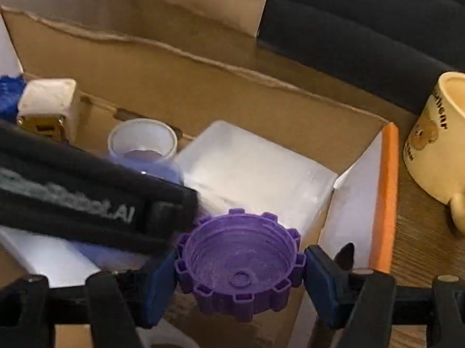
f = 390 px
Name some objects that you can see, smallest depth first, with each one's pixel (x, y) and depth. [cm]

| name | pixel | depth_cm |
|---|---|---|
| clear plastic container | [230, 166] | 21.8 |
| white cup | [143, 139] | 24.3 |

